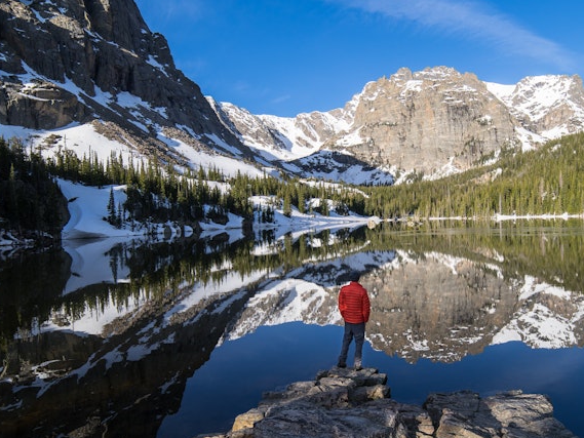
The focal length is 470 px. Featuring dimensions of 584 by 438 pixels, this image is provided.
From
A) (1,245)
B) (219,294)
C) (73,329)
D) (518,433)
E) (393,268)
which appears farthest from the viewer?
(1,245)

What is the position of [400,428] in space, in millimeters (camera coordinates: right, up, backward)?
(2001, -3777, -8509)

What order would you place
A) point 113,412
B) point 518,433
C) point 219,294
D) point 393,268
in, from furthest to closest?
point 393,268
point 219,294
point 113,412
point 518,433

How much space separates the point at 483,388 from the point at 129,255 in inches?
2111

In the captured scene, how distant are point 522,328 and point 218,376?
41.2ft

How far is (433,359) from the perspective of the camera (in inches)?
629

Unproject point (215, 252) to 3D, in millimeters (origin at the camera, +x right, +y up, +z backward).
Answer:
(-9671, -4299, -62278)

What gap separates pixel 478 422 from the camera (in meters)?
9.31

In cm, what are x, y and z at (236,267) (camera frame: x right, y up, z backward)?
(-494, -442, -4452)

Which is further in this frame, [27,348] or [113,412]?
[27,348]

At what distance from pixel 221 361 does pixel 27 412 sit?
20.4ft

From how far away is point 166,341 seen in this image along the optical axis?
19.1 metres

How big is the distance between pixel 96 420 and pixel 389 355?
958 centimetres

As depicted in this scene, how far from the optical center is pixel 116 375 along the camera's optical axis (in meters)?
15.1

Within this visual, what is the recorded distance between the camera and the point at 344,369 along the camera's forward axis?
45.6 ft

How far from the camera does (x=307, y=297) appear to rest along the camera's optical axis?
1143 inches

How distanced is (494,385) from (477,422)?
4788 millimetres

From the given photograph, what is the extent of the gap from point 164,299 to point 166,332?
785 cm

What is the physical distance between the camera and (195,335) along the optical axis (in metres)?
20.3

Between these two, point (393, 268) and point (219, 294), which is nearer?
point (219, 294)

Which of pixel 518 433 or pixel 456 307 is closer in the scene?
pixel 518 433

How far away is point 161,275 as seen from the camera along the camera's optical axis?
39015 millimetres

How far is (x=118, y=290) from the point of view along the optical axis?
104 feet
